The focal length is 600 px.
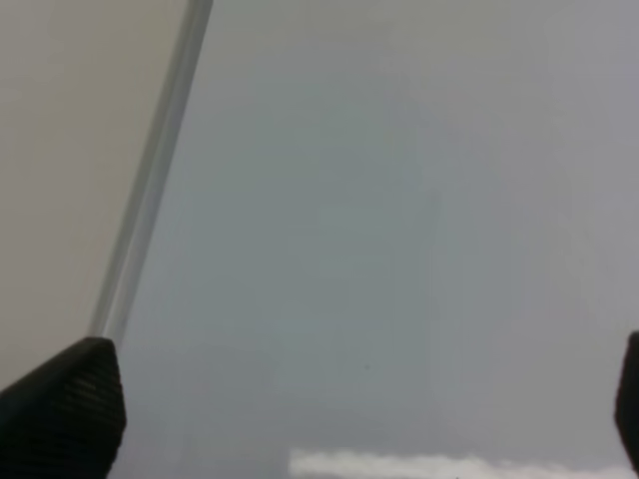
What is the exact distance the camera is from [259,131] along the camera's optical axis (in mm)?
428

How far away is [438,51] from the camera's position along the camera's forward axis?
1.470 ft

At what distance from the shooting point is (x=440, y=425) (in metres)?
0.343

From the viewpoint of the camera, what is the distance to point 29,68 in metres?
0.466

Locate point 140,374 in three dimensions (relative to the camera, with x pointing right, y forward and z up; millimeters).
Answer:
(-111, 365, -79)

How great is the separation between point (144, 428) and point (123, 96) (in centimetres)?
24.2

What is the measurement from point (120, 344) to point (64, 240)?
8.7cm

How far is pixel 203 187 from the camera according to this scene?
1.358 ft

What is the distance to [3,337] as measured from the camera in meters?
0.379

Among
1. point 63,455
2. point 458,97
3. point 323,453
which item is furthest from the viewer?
point 458,97

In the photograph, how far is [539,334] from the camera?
14.21 inches

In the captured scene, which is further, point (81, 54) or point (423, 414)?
point (81, 54)

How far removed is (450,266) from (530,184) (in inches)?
3.18

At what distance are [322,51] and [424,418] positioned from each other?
0.272 m

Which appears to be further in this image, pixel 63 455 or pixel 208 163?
pixel 208 163

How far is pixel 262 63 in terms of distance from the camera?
453 mm

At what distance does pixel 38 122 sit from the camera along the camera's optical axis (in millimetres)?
445

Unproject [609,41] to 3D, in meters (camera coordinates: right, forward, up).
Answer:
(0.207, 0.445, 0.147)

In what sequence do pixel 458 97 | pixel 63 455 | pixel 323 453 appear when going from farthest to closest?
pixel 458 97 > pixel 323 453 > pixel 63 455

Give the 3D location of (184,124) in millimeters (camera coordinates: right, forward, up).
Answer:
(-101, 437, 86)

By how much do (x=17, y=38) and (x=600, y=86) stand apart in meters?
0.440

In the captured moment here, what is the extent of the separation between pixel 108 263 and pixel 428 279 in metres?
0.207
